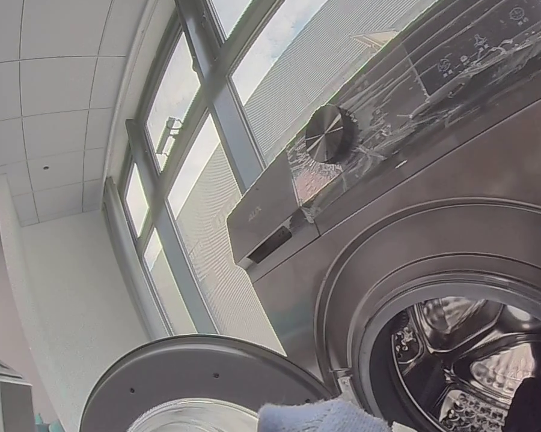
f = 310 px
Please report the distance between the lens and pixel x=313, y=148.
0.322 metres from the camera.

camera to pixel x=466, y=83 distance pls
Pixel x=466, y=83 sits about 0.192 metres away.

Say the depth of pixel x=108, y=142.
3.332 metres from the camera.

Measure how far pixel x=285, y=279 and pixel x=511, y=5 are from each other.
My estimate is 0.396 metres.

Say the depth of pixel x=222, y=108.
I'd estimate 1.784 metres.

